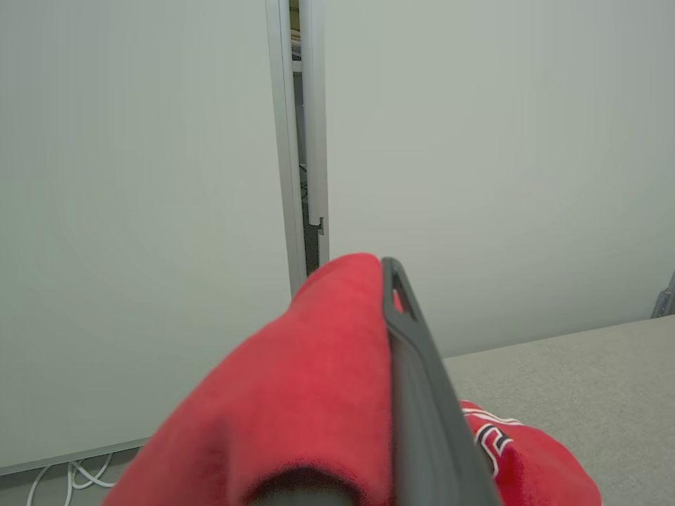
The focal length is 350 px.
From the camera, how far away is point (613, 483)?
0.921ft

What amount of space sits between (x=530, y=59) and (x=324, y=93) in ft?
1.17

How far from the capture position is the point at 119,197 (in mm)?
534

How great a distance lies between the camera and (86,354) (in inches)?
24.49

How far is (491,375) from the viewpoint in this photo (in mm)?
436

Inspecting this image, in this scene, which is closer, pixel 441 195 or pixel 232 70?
pixel 232 70

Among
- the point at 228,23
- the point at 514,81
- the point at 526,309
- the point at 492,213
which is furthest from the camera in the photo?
the point at 526,309

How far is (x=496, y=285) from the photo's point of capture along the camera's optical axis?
2.427ft

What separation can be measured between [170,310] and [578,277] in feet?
2.92

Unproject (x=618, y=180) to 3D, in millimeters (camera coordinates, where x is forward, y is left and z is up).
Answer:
(671, -613, 159)

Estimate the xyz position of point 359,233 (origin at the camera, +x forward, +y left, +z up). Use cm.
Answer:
(63.2, -4.0, 3.5)

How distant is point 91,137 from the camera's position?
49.7cm

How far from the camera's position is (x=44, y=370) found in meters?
0.62

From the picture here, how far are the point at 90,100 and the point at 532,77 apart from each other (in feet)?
2.21

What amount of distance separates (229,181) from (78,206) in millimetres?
211

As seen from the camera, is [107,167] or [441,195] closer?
[107,167]

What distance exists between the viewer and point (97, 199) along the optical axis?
20.87 inches

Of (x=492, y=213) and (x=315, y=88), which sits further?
(x=492, y=213)

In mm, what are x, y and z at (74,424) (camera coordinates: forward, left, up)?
(674, 486, -319)

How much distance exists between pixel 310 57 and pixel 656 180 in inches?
31.58

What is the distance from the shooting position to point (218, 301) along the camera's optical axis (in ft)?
2.09

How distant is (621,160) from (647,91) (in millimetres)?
139

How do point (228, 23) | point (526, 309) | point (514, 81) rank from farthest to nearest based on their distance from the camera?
point (526, 309), point (514, 81), point (228, 23)
